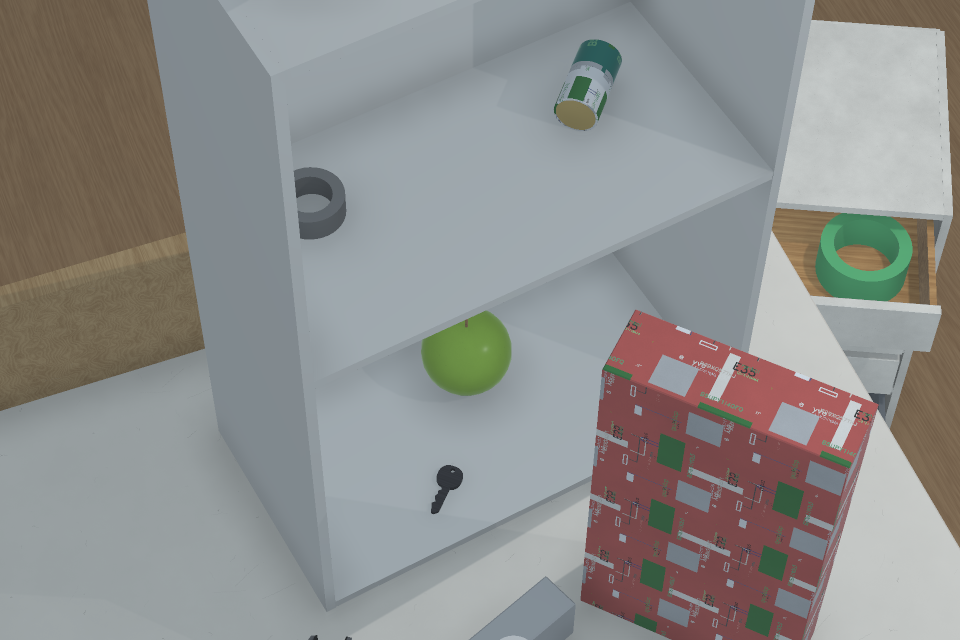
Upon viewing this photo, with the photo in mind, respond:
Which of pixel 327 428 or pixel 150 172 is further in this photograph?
pixel 150 172

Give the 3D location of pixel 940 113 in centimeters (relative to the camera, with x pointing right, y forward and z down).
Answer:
(55.1, 259.1, -24.7)

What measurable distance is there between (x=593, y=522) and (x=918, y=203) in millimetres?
1060

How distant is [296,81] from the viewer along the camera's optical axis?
1.499 m

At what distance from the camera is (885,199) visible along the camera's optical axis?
2.514m

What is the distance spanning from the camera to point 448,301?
1466 millimetres

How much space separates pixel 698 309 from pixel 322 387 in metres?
0.316

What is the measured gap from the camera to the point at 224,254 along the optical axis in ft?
4.830

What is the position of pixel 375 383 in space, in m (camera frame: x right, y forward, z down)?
(-0.086, 1.791, 0.053)

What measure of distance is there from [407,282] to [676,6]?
0.292 m

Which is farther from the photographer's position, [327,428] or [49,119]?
[49,119]

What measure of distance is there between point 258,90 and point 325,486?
0.582 m

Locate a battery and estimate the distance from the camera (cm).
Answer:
[588, 85], 153.8 cm

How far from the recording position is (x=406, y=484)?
5.691 ft

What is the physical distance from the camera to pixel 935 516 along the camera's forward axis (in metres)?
1.730

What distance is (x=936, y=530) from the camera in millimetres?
1723

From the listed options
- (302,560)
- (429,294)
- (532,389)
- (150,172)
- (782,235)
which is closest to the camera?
(429,294)

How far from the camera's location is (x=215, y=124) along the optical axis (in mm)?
1339
